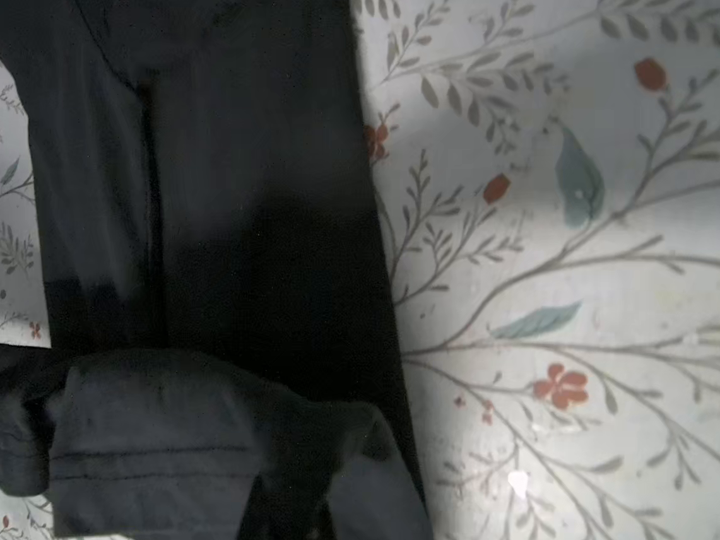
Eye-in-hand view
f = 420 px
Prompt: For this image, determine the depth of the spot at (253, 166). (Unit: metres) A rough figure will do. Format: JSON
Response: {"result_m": 0.17}

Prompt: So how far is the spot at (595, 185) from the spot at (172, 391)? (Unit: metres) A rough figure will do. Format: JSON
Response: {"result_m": 0.15}

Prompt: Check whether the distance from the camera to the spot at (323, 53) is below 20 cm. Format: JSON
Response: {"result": true}

